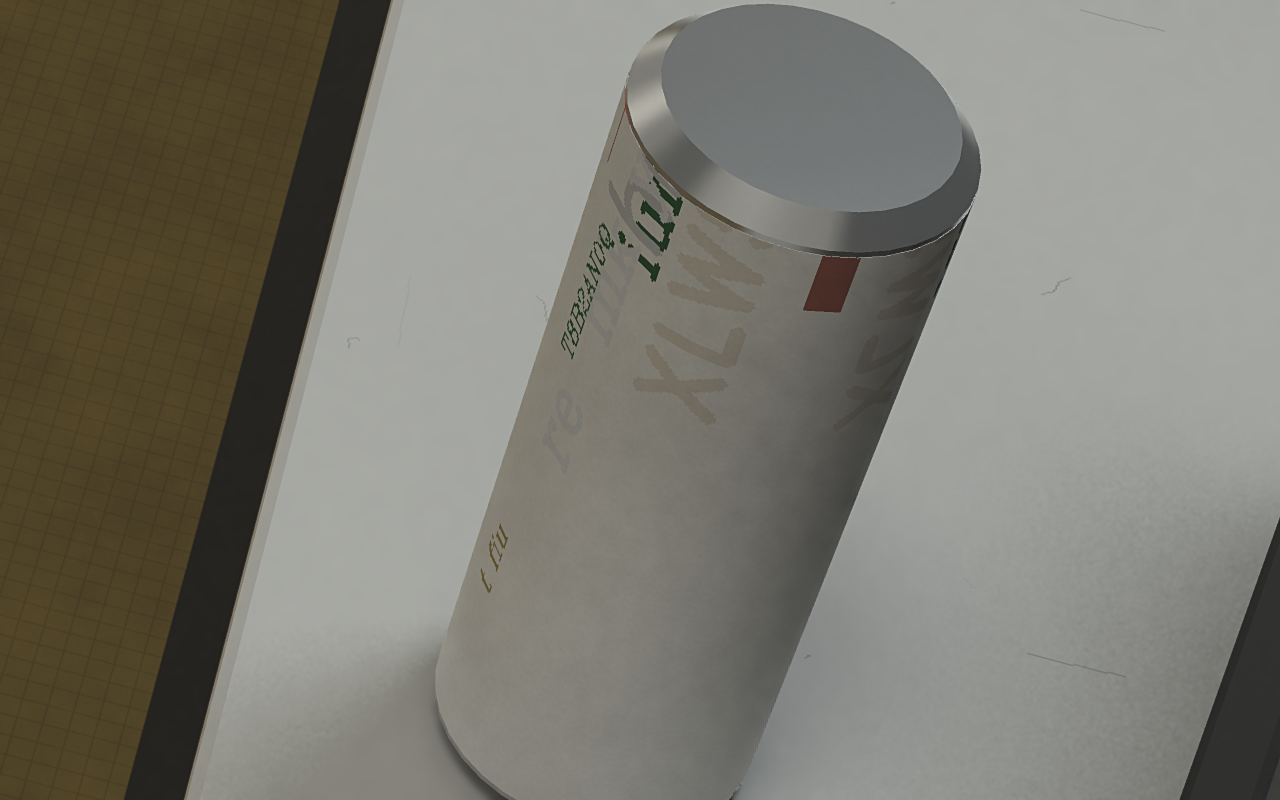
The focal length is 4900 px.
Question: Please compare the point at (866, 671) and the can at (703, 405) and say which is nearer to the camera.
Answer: The can at (703, 405).

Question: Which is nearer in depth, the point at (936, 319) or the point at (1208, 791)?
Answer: The point at (1208, 791).

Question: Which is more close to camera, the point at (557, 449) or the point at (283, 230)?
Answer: The point at (557, 449).

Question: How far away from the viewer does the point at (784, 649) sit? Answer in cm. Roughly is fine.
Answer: 76 centimetres.

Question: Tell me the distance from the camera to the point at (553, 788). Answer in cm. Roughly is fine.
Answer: 76 centimetres.

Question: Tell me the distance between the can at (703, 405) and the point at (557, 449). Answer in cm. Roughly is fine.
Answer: 3 centimetres.

